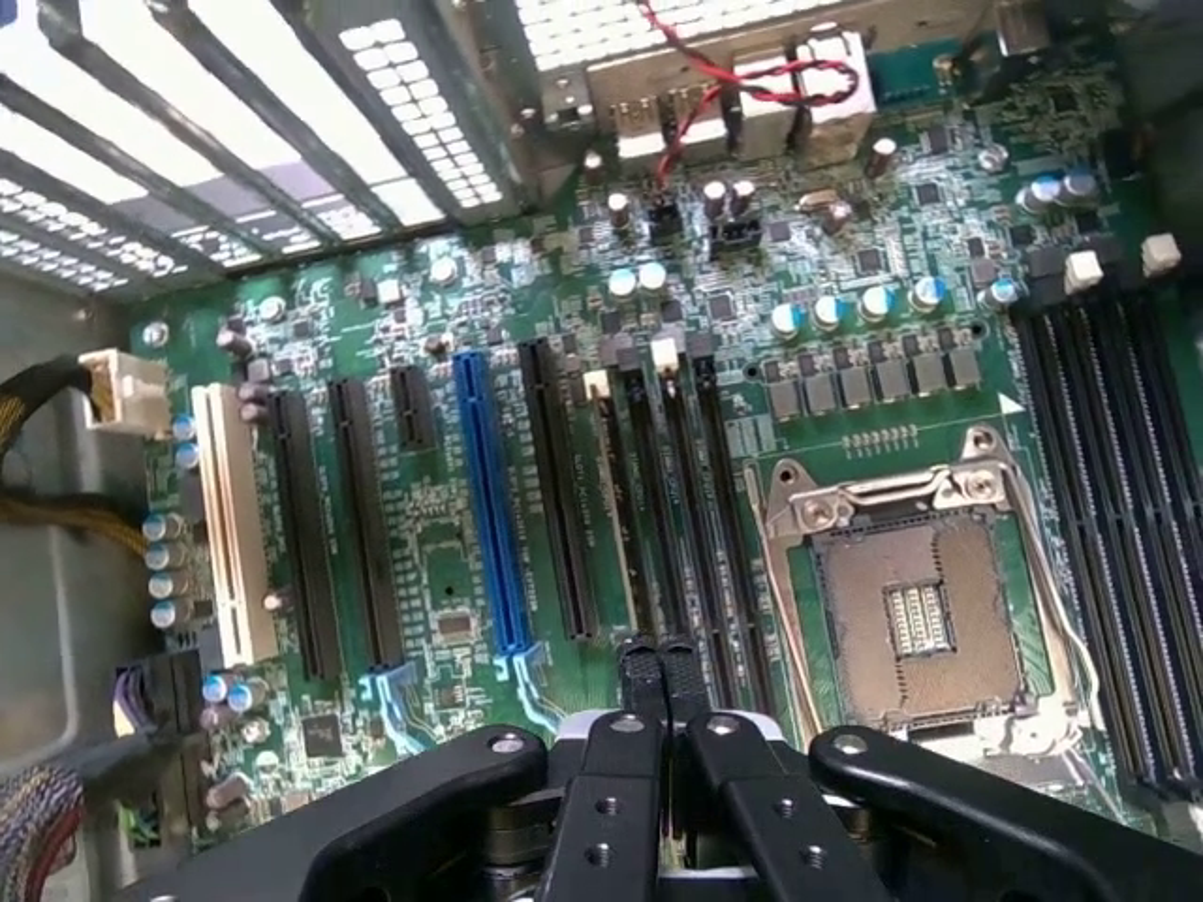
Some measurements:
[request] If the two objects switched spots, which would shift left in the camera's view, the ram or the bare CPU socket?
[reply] the bare CPU socket
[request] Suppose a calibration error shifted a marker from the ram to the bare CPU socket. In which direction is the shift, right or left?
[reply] right
